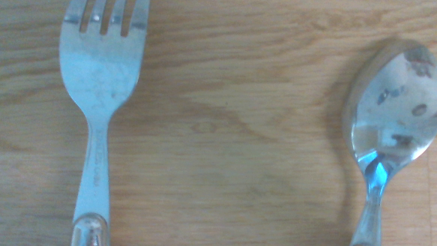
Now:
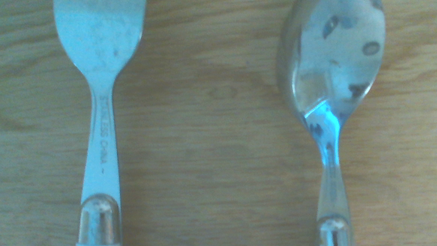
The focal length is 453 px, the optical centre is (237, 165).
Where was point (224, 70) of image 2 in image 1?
[205, 109]
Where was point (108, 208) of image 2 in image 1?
[98, 225]
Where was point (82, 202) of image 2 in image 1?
[75, 220]
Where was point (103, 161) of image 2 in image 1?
[95, 185]
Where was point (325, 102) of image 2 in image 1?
moved
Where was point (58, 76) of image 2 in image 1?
[55, 103]
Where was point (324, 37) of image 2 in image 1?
moved
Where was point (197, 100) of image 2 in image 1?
[180, 132]
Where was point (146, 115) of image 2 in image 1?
[134, 143]
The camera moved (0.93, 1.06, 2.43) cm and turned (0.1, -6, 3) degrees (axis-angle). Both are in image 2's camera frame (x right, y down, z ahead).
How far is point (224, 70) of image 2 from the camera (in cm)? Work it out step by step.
Same point in image 1: (205, 109)
Lens distortion: small
With the camera's turn undone = (205, 109) rotated by (-0.1, 6, -3) degrees = (250, 110)
Parallax in y = 110 - 70 = 40 px
Pixels from centre = 110 - 165 = -55 px
Depth = (focal length * move down - pixels from centre * move ahead) / parallax = (453 * 1.06 - (-55) * 2.43) / 40 = (480.18 - (-133.65)) / 40 = 613.83 / 40 = 15.3 cm
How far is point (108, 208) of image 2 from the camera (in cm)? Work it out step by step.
Same point in image 1: (98, 225)
Lens distortion: small
With the camera's turn undone = (98, 225) rotated by (-0.1, 6, -3) degrees = (152, 230)
Parallax in x = 152 - 108 = 44 px
Pixels from centre = 152 - 237 = -85 px
Depth = (focal length * move right - pixels from centre * move ahead) / parallax = (453 * 0.93 - (-85) * 2.43) / 44 = (421.29 - (-206.55)) / 44 = 627.84 / 44 = 14.3 cm
